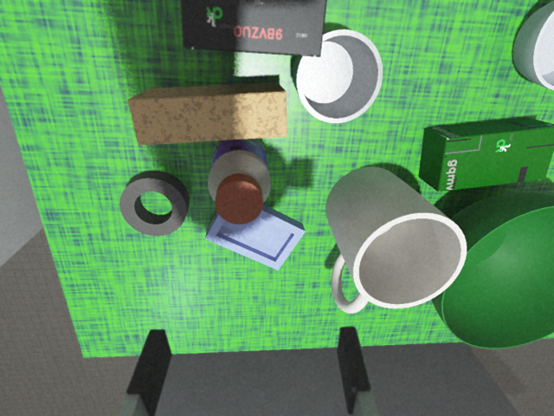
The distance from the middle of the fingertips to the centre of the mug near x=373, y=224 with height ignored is 12.0 cm.
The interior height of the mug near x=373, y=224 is 9.2 cm.
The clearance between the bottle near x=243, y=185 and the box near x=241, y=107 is 0.8 cm.
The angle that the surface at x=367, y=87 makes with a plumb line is 4°.
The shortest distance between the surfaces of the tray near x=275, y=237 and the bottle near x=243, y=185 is 1.0 cm.
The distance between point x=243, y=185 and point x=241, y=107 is 5.5 cm.
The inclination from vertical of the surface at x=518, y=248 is 50°.
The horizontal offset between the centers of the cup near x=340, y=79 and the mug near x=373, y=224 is 13.1 cm.
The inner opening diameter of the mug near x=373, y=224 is 7.6 cm.
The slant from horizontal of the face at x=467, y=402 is 90°.
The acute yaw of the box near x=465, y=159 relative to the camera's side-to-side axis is 5°.
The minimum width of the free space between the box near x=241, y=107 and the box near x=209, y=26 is 2.2 cm.
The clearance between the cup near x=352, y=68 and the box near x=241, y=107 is 0.9 cm.
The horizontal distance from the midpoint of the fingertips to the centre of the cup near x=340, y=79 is 10.7 cm.
